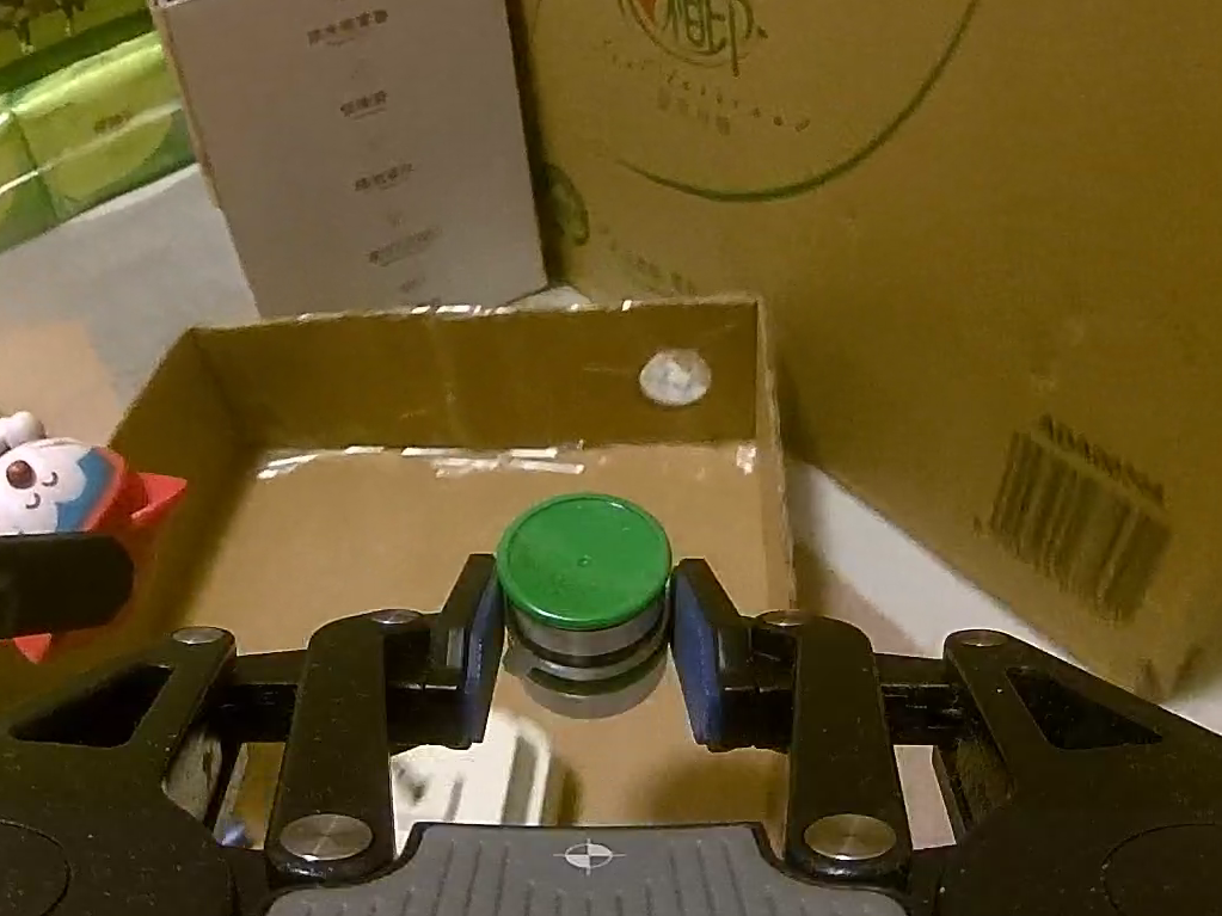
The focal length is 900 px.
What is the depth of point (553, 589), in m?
0.125
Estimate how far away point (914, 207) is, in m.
0.218
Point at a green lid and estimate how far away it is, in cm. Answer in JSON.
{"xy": [585, 560], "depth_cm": 12.9}
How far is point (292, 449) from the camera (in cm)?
34.1
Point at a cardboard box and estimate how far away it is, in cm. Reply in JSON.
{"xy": [339, 37], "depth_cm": 31.1}
